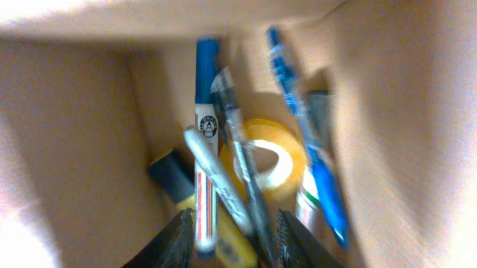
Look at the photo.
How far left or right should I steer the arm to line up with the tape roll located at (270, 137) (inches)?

0.9 inches right

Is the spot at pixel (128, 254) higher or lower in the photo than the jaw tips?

lower

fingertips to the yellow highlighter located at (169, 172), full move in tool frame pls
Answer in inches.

1.8 inches left, 0.8 inches down, 2.6 inches forward

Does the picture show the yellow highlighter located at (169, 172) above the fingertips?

yes

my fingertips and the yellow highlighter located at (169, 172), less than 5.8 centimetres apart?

no

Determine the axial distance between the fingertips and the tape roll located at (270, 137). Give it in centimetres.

7.3 centimetres

